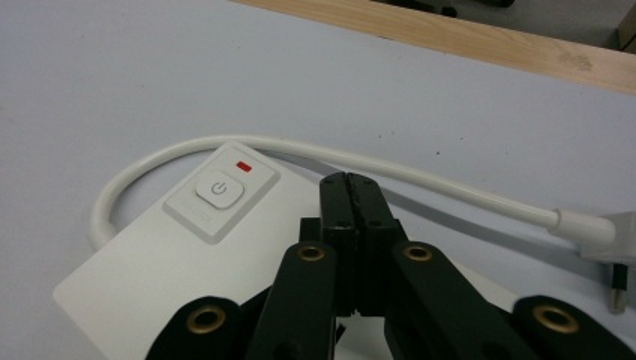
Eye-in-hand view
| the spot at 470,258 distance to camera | 135 millimeters |
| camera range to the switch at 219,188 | 124 millimeters |
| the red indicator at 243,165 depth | 132 millimeters |
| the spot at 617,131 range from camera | 179 millimeters |
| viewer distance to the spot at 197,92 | 203 millimeters |
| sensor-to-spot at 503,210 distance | 128 millimeters |
